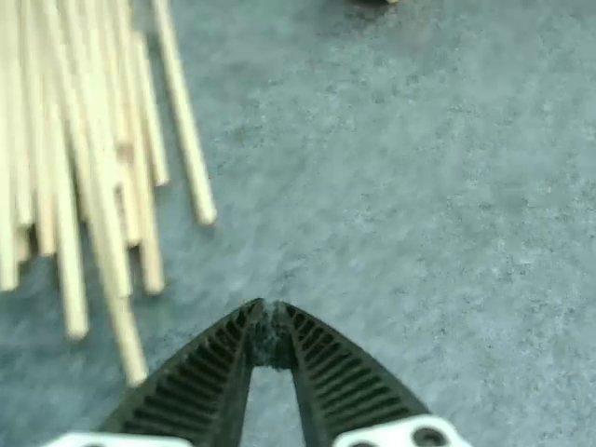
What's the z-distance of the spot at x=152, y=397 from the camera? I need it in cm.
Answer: 8.7 centimeters
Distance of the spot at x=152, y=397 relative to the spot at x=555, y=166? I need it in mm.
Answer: 227 millimeters
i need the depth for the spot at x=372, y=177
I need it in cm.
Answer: 19.7 centimeters
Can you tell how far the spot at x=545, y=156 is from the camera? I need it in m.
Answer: 0.227 meters
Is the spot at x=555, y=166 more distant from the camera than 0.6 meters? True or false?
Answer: false
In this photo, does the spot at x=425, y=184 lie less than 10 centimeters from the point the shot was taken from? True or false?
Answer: false
